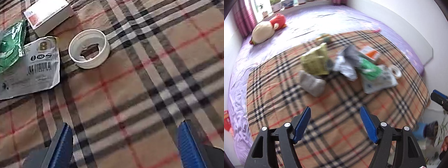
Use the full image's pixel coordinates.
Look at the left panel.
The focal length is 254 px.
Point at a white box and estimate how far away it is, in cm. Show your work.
Location: (48, 12)
Edge pixels: (30, 26), (65, 0)
Size in the image = √((65 − 30)² + (26 − 0)²) = 44 px
True size ≈ 5.0 cm
Distance = focal length × true size ÷ size in the image = 254 × 5.0 ÷ 44 = 28.9 cm
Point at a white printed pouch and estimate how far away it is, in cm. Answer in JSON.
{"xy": [29, 72], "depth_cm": 23.8}
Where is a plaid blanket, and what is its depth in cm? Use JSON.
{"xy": [169, 47], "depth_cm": 22.8}
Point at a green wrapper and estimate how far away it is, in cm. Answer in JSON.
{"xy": [11, 45], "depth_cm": 25.4}
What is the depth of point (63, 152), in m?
0.099
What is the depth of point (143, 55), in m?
0.230
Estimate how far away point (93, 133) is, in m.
0.201
